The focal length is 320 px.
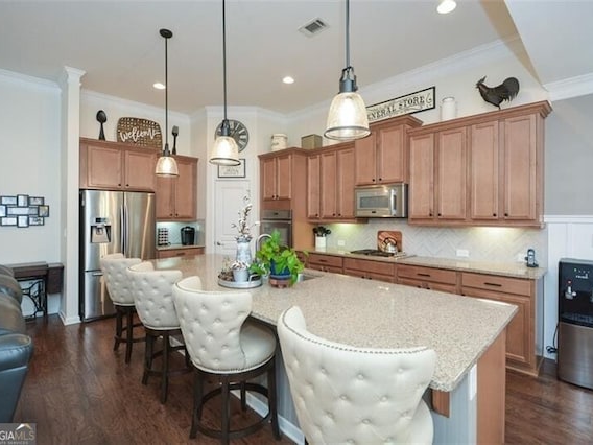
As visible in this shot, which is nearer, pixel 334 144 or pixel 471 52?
pixel 471 52

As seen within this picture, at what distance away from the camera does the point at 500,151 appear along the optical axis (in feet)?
10.0

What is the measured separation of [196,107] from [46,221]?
2765 mm

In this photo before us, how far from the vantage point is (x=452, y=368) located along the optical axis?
3.55ft

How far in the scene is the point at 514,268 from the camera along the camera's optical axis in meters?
2.98

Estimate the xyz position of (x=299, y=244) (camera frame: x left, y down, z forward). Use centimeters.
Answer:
(-4, 34, 491)

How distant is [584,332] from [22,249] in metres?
6.21

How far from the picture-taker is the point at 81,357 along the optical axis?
10.4 feet

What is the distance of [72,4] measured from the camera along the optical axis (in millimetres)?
2831

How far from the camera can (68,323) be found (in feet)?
13.6

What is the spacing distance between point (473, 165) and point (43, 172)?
5357mm

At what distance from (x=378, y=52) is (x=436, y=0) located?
0.91 meters

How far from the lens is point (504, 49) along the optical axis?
10.8 feet

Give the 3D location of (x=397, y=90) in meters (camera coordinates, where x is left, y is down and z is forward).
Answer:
(-1.33, -1.74, 4.22)

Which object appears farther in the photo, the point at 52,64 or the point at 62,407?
the point at 52,64

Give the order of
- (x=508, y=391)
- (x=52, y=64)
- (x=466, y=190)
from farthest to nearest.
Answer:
(x=52, y=64), (x=466, y=190), (x=508, y=391)

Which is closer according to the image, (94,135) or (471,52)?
(471,52)

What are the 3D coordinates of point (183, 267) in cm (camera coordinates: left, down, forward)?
(108, 43, 312)

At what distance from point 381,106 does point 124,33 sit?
10.1 ft

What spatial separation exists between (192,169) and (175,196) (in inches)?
22.7

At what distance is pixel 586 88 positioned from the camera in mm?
2817

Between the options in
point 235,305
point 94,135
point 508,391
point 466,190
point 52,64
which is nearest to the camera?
point 235,305

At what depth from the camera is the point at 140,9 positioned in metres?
2.89
